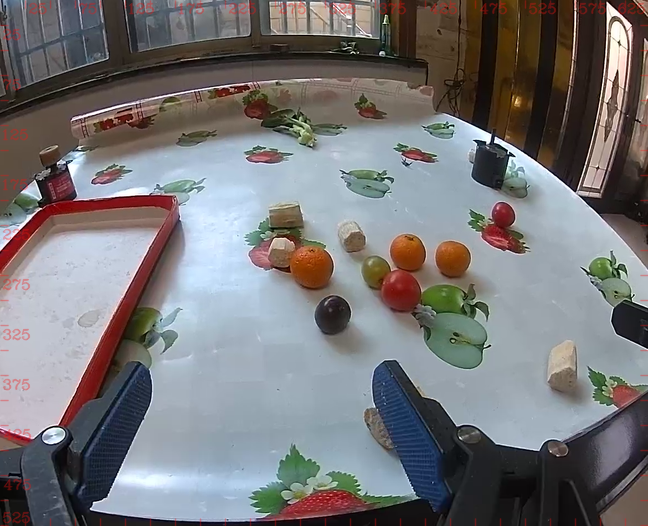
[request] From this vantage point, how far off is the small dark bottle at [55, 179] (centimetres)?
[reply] It's about 37.3cm away.
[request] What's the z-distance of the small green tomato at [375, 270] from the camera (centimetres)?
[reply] Approximately 28.8cm.
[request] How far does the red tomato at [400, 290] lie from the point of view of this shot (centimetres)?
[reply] The camera is 26.5cm from the red tomato at [400, 290].
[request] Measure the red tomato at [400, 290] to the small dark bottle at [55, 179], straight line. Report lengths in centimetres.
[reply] approx 48.1cm
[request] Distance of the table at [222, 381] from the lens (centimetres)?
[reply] Approximately 21.2cm.
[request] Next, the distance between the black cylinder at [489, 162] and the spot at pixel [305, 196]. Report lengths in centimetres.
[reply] approx 30.5cm
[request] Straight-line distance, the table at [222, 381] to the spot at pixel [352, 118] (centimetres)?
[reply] About 68.1cm, straight-line.
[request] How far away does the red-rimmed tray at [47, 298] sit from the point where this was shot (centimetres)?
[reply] Close to 24.8cm.
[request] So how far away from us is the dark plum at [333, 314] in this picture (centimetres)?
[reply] Somewhere near 24.3cm.
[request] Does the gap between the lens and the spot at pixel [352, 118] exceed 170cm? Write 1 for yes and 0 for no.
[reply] 0
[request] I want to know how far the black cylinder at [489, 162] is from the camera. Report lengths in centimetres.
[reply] Depth: 48.0cm.
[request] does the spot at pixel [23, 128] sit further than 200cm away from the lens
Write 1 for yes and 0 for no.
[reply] 0
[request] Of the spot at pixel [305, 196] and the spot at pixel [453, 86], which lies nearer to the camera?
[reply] The spot at pixel [305, 196] sits closer.
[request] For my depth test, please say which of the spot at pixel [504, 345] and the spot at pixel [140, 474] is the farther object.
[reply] The more distant is the spot at pixel [504, 345].
